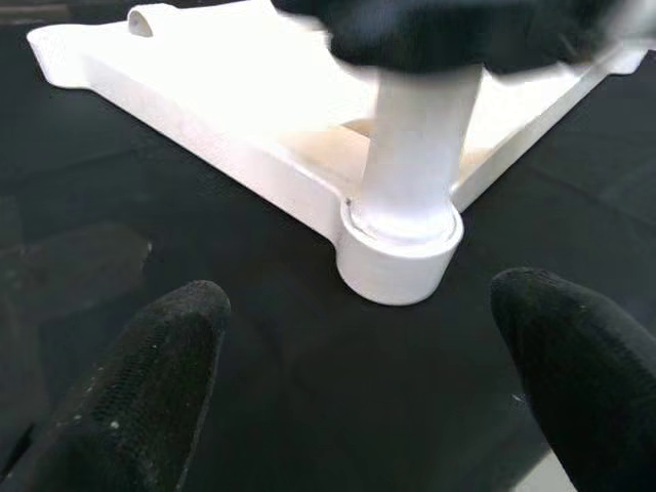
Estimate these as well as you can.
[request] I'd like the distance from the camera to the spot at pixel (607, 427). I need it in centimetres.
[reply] That's 6.5 cm.
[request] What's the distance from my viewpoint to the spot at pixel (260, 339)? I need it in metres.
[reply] It's roughly 0.198 m from the lens.
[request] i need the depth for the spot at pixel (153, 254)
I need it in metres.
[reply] Approximately 0.231 m.
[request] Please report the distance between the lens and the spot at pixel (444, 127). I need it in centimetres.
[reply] Looks like 15.7 cm.
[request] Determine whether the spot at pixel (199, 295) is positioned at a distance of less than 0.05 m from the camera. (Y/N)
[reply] N
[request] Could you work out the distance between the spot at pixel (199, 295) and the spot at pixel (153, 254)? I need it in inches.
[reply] It comes to 6.2 in.
